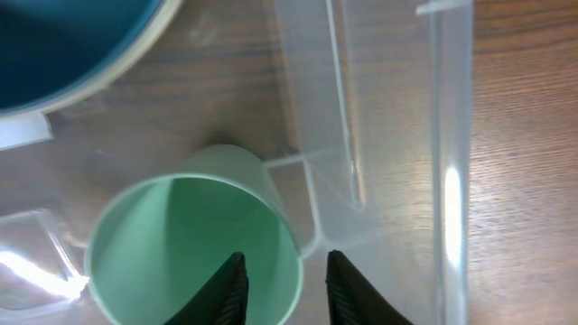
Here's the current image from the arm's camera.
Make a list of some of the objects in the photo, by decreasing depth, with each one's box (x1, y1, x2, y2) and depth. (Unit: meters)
- clear plastic bin: [0, 0, 472, 325], 0.188 m
- dark blue bowl: [0, 0, 172, 116], 0.133 m

